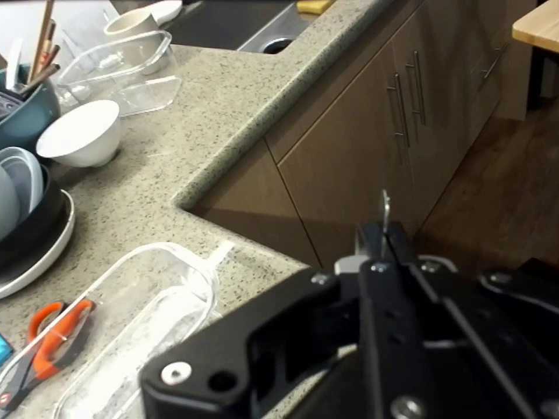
Along the camera's viewing axis, the bowl near column 79, row 141 is 24 in out.
